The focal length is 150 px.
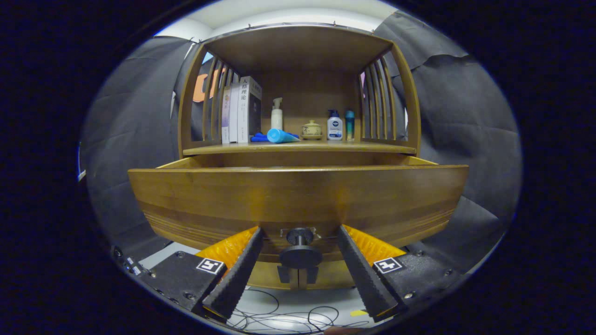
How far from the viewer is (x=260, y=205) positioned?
0.131 metres

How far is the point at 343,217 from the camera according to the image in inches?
5.50

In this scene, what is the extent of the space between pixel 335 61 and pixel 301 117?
31.2 cm

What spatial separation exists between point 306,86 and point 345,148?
1.517 ft

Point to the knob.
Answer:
(299,249)

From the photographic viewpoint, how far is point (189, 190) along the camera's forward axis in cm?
12.2

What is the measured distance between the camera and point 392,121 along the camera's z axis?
13.29 inches

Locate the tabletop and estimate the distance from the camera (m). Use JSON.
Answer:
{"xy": [298, 148], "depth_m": 0.251}

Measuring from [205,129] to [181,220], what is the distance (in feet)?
1.014

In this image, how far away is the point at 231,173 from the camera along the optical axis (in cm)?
11.9

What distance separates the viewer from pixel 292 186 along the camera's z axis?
0.413 ft

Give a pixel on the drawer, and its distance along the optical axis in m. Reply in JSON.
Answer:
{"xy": [298, 200], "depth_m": 0.131}

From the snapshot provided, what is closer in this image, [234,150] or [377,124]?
[234,150]

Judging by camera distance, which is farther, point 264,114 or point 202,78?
point 202,78

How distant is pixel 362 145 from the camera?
26.0 centimetres

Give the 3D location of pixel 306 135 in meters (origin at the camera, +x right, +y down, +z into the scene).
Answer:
(0.014, -0.141, 0.522)

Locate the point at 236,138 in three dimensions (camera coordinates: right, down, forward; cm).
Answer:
(-20.9, -11.6, 43.7)

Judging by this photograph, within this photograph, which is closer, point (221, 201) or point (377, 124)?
point (221, 201)

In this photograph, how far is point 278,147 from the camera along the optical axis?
250 millimetres

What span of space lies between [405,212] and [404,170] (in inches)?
2.67
